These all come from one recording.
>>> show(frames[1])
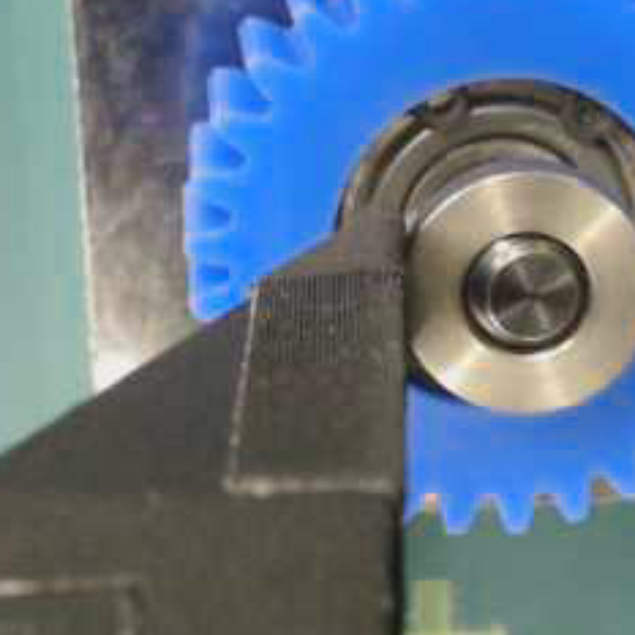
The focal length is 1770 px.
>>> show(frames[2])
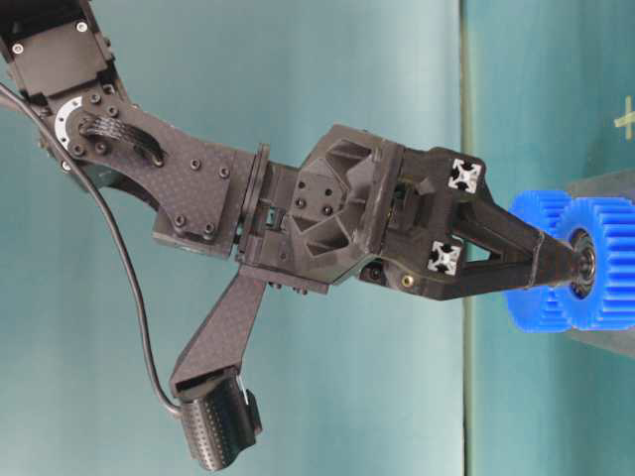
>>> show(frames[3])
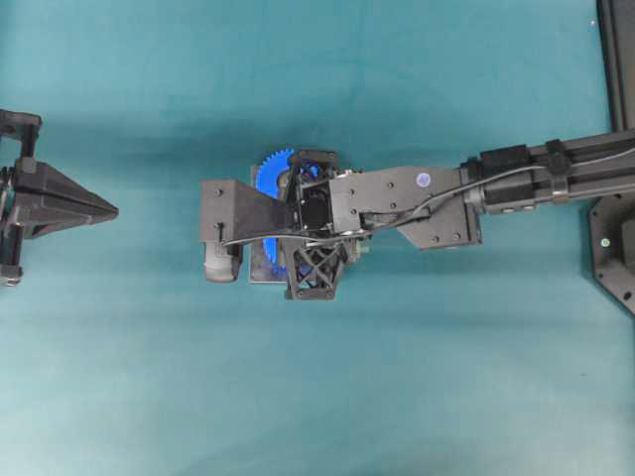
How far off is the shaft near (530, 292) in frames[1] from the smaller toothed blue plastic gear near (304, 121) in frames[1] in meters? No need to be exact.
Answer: 0.03 m.
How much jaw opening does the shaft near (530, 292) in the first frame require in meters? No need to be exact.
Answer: 0.01 m.
